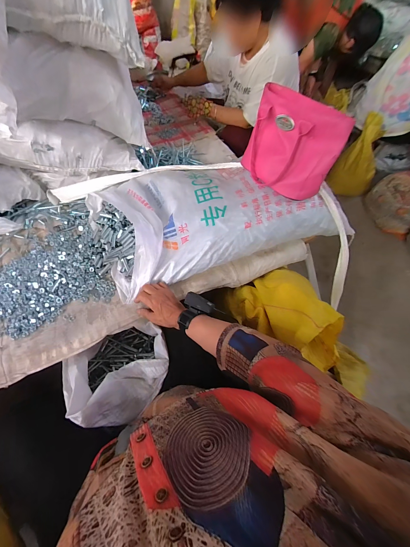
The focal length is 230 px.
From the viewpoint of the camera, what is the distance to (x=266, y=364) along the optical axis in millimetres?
373

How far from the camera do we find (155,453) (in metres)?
0.282

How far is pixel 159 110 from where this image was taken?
1234 millimetres

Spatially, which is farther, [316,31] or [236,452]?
[316,31]

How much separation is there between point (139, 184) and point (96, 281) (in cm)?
35.2

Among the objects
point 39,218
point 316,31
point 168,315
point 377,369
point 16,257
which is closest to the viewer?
point 168,315

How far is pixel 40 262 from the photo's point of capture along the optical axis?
674 millimetres

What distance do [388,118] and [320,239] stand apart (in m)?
0.663

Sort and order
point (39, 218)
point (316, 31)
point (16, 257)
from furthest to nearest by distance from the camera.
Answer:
1. point (316, 31)
2. point (39, 218)
3. point (16, 257)

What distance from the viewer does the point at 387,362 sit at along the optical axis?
108.2cm

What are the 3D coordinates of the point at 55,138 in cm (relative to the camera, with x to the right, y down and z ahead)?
(-41.0, -36.9, 63.5)

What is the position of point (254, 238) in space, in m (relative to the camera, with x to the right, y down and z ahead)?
(0.131, -0.093, 0.615)

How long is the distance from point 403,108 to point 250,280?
119.8cm

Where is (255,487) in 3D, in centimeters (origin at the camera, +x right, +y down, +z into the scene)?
(4.8, 20.2, 21.9)

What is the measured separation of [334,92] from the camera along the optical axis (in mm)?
2024

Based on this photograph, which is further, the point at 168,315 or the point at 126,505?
the point at 168,315

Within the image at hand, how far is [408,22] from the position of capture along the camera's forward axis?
1559 millimetres

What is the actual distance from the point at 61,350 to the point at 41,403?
0.416 m

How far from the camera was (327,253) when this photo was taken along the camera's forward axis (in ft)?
3.963

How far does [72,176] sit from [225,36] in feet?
3.401

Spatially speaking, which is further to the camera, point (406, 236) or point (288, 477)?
point (406, 236)

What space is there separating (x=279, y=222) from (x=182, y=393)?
18.71 inches

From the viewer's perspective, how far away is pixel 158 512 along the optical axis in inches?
8.95
